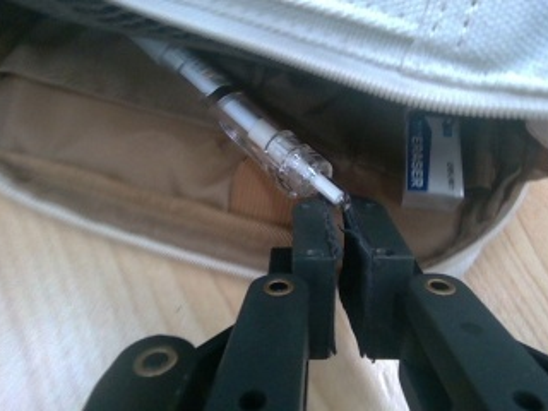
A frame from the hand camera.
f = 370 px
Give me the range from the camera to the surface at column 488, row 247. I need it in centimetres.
12.6 centimetres or so.
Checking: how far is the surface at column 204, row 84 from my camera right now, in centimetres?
Around 12.7 centimetres.
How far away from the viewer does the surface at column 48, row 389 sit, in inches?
About 4.8 inches from the camera.
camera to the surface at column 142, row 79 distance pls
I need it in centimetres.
I'd say 16.0 centimetres.
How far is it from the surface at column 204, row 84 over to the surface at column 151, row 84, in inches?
My estimate is 1.7 inches.
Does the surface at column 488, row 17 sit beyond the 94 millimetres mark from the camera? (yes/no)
No.
